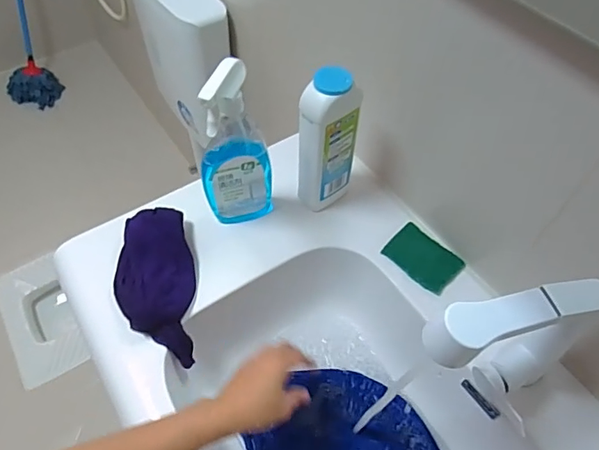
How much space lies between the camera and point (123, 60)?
2.301m

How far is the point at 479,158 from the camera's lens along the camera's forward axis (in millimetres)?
651

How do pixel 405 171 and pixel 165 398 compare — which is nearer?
pixel 165 398

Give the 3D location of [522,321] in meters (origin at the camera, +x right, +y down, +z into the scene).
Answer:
(0.184, 0.080, 0.397)

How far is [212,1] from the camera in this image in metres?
0.916

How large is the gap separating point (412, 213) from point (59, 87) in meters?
1.888

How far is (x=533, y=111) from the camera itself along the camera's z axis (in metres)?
0.589

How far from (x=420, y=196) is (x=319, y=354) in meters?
0.284

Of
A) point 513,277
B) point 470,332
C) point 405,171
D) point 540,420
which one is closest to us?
point 470,332

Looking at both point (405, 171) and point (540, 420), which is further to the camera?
point (405, 171)

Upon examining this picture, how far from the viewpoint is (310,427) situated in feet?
2.157

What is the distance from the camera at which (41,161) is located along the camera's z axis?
232.0 centimetres

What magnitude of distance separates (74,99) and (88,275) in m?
1.994

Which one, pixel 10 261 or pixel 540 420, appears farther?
pixel 10 261

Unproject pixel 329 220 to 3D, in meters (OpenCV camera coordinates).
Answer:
(0.046, -0.007, 0.731)

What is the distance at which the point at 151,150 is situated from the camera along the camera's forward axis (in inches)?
100.67

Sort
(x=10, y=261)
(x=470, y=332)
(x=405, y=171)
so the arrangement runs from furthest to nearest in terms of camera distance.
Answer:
(x=10, y=261) → (x=405, y=171) → (x=470, y=332)

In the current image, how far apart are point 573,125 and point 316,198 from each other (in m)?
0.336

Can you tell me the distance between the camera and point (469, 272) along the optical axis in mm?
668

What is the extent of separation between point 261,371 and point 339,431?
0.694 feet

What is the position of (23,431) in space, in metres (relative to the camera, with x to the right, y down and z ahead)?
(-0.823, 0.615, 1.394)

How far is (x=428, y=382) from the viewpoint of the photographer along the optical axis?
67.3 cm

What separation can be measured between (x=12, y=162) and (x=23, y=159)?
0.054 m
